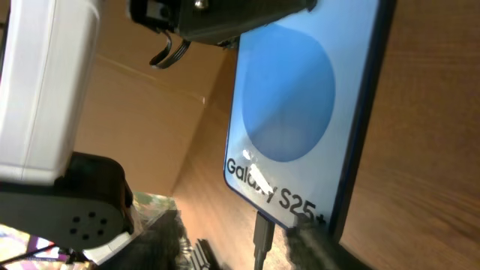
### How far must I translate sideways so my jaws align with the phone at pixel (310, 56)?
right: 29 millimeters

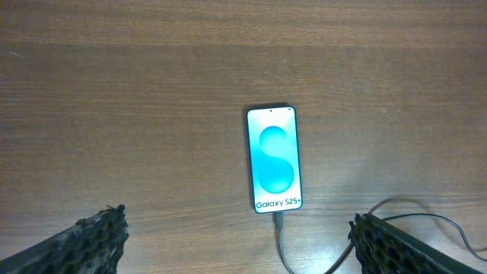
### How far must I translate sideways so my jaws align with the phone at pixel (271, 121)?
right: 41 millimeters

